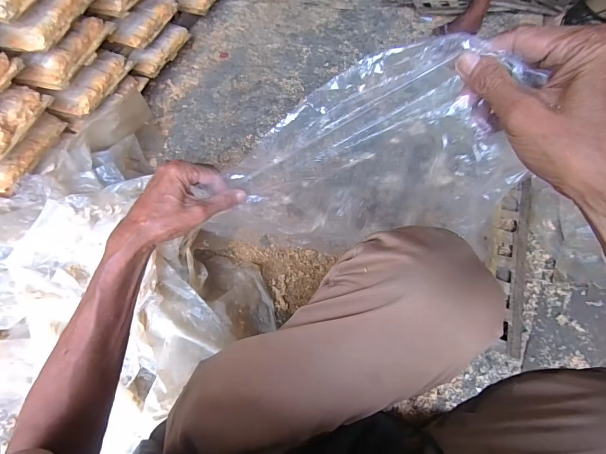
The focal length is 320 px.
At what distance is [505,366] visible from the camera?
70.6cm

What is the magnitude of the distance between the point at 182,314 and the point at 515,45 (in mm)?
668

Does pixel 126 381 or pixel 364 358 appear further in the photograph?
pixel 126 381

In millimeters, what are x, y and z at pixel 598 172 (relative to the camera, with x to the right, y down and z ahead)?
(186, -34, 203)

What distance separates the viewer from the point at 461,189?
293 millimetres

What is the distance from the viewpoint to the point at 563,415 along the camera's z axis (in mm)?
260

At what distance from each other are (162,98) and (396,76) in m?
0.962

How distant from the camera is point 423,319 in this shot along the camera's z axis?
22.6cm

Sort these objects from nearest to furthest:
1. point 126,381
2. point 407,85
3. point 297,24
1. point 407,85
2. point 126,381
3. point 297,24

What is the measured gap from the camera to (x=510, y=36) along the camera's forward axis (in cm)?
22.7

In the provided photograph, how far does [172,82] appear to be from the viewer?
1066 mm

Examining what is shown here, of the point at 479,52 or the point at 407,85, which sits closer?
the point at 479,52

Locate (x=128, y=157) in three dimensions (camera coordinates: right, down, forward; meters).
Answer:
(-0.454, -0.180, 0.847)

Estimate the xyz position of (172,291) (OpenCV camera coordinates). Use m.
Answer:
(-0.275, 0.137, 0.679)

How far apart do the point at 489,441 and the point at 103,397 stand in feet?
1.311

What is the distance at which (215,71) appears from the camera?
43.08 inches

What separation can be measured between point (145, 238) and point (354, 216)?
254mm

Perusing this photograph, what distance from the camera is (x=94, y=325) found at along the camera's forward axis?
1.106 feet

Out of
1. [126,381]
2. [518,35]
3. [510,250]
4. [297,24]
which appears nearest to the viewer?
[518,35]

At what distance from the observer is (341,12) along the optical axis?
1.248 meters

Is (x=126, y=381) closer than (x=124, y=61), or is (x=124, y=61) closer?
(x=126, y=381)

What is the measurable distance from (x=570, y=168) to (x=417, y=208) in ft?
0.536

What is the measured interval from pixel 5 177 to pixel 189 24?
785mm
